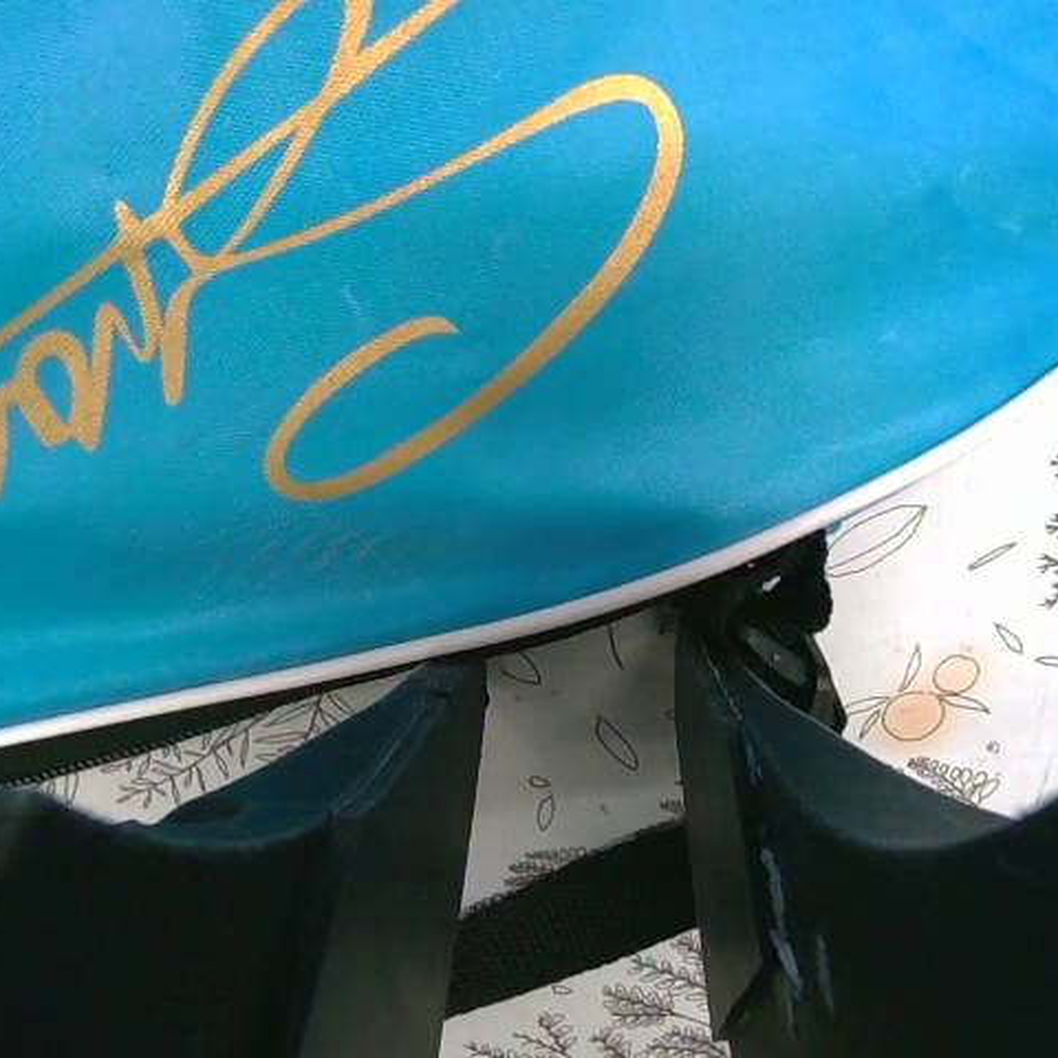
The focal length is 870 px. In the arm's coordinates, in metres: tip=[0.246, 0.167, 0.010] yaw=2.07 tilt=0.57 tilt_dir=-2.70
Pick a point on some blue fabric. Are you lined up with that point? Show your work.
Blue fabric: at (926, 192)
Spot straight below the gripper: (578, 641)
Offset right in the image ≈ 0.043 m
Offset up in the image ≈ 0.072 m
Image right, in the arm's axes = (cos(yaw), sin(yaw)) = (cos(2.07), sin(2.07)) = (-0.479, 0.878)
Image up, in the arm's axes = (-sin(yaw), cos(yaw)) = (-0.878, -0.479)
Move = offset right × image right + offset up × image up = 0.043 × (-0.479, 0.878) + 0.072 × (-0.878, -0.479) = (-0.084, 0.003) m
New position = tip + move = (0.246, 0.167) + (-0.084, 0.003) = (0.162, 0.170) m
Length of the move = √((-0.084)² + 0.003²) = 0.084 m
Lined up (within 0.02 m)? 0.084 ≥ 0.02, so no
